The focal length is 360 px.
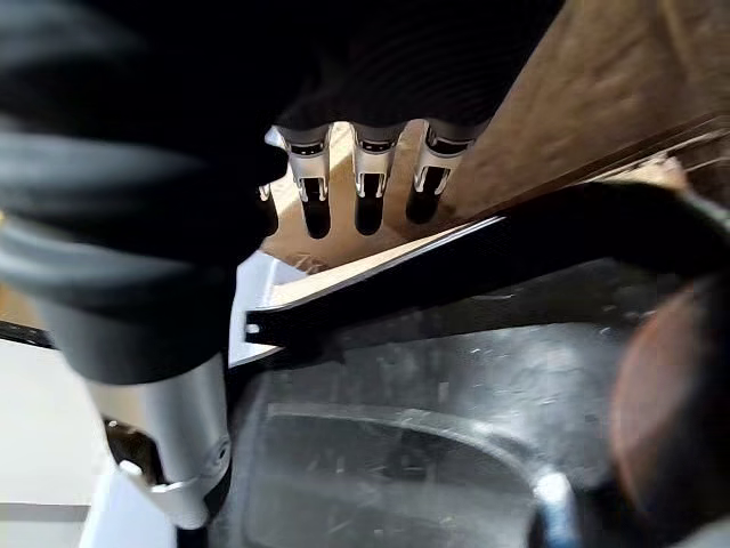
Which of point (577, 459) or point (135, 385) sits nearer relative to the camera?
point (135, 385)

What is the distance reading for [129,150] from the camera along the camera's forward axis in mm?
46

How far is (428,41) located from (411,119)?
22mm

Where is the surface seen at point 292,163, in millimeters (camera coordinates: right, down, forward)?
(-21, -48, 134)

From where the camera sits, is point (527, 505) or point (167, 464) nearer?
point (167, 464)

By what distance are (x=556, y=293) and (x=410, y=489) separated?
11.3cm

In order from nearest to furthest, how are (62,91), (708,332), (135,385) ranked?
(62,91)
(135,385)
(708,332)

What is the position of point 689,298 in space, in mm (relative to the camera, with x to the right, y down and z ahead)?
(126, 3, 132)

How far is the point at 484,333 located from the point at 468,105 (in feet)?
0.394

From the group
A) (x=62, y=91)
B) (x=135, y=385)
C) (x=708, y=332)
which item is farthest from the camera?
(x=708, y=332)

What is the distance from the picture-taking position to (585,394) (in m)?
0.141

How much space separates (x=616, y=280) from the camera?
0.485 feet

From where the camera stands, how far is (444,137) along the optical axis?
107 mm

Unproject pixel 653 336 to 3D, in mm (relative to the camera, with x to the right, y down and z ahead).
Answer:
(114, 17, 134)

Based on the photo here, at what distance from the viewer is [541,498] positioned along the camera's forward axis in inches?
5.45

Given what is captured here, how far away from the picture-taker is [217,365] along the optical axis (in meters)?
0.073

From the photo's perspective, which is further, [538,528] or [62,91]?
[538,528]

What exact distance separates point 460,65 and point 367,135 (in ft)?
0.178

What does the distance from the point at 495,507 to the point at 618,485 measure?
4.5 centimetres

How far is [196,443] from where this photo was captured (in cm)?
7.7

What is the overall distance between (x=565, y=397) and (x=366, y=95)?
13.8 centimetres

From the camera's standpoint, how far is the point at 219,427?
0.264 ft

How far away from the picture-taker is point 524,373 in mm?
157
